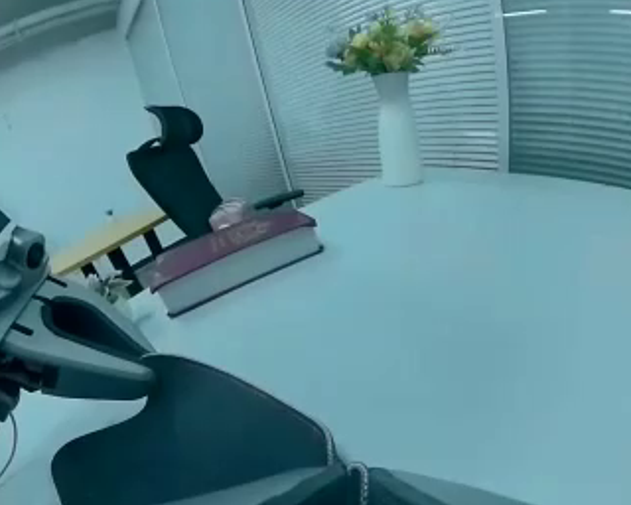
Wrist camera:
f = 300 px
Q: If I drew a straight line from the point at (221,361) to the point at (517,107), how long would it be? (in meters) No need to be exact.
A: Approximately 0.91m.
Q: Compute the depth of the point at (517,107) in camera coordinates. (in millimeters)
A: It's roughly 685mm from the lens.
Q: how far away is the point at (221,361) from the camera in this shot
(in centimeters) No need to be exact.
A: It's roughly 25cm from the lens.
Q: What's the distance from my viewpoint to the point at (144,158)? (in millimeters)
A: That's 994mm.
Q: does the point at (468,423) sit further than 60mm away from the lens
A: yes
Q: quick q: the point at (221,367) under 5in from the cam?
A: no
